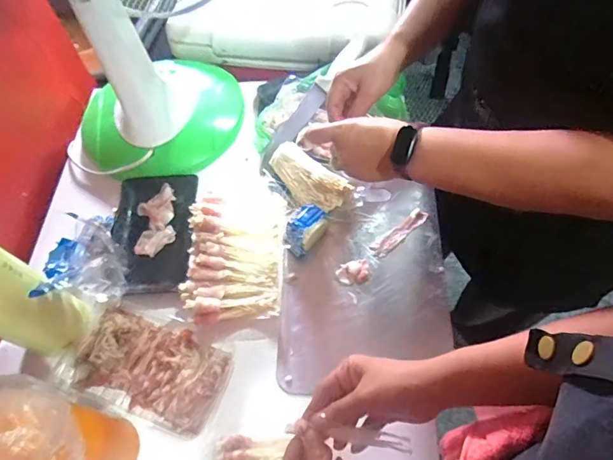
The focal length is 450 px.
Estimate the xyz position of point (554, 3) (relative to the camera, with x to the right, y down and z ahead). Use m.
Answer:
(0.245, -0.224, 0.445)

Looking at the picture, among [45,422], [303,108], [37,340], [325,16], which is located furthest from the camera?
[325,16]

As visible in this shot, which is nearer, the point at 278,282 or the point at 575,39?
the point at 575,39

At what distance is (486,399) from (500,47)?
40.5cm

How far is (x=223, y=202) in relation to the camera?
26.25 inches

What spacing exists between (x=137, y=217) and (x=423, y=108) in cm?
50.6

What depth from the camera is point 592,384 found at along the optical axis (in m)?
0.251

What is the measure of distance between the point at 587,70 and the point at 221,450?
0.630 m

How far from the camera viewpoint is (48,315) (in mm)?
546

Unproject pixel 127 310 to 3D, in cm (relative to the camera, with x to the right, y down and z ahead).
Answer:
(-25.1, 11.3, 63.3)

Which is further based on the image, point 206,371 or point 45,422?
point 206,371

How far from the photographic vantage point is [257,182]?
0.729m

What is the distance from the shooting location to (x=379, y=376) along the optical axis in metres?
0.403

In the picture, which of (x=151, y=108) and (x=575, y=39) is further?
(x=151, y=108)

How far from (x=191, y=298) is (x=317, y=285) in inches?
6.86

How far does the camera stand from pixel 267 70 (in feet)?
2.861

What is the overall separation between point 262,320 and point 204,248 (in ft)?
0.419

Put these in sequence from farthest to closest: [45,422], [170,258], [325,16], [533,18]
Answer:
[325,16]
[170,258]
[533,18]
[45,422]

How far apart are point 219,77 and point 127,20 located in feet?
0.835

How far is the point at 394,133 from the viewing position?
1.640 feet

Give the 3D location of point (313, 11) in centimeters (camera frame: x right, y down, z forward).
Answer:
(1.6, -51.0, 104.9)

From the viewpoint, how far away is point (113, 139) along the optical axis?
782 millimetres

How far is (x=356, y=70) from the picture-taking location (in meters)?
0.590
